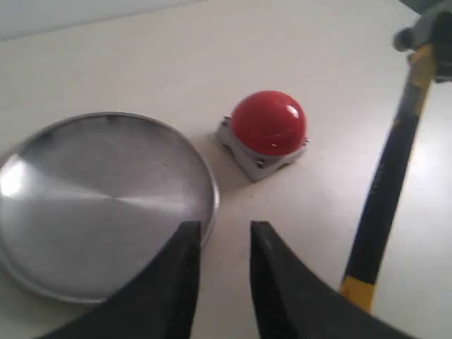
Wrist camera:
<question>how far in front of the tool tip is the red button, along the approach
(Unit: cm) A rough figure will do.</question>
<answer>26 cm</answer>
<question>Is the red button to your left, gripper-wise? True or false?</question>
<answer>false</answer>
